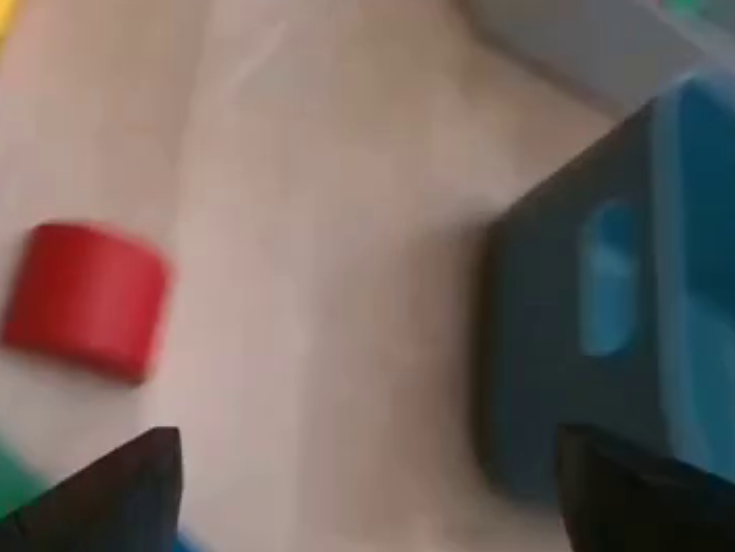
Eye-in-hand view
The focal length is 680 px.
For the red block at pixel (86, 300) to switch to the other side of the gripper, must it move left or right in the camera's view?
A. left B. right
B. right
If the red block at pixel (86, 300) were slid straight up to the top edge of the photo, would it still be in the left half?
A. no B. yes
B. yes
